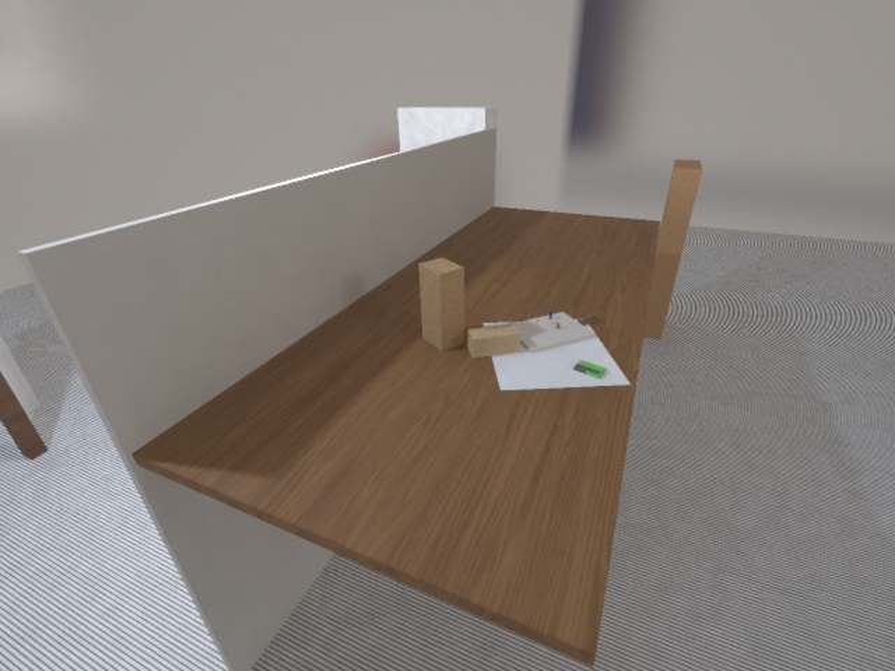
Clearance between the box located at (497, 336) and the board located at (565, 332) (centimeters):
1.3
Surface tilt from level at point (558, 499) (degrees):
0
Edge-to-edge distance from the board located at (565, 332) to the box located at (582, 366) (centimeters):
8.3
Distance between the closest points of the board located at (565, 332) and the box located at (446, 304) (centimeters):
12.7
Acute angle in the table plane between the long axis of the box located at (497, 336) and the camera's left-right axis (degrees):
13
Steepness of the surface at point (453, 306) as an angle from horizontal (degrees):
90
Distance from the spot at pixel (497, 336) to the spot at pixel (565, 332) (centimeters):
21.1
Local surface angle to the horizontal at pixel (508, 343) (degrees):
89
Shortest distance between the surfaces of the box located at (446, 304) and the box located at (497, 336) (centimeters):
2.3
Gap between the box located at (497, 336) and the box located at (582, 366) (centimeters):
13.9
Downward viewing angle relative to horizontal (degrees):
29
